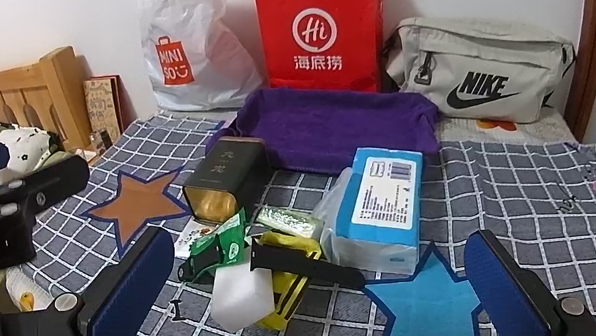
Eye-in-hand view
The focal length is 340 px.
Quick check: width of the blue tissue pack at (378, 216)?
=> About 87 millimetres
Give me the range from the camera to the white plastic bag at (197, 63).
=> About 615 millimetres
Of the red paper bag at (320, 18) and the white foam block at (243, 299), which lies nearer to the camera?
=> The white foam block
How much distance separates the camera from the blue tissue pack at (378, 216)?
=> About 352 millimetres
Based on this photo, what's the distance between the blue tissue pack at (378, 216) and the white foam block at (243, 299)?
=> About 168 millimetres
